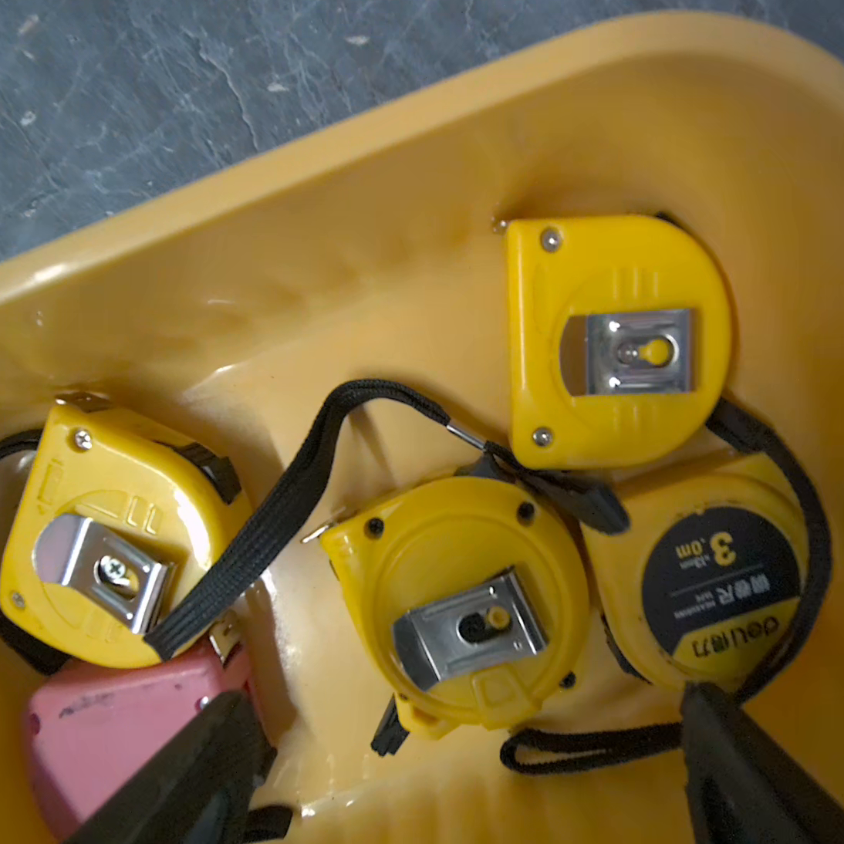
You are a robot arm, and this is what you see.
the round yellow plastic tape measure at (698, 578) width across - 2 inches.
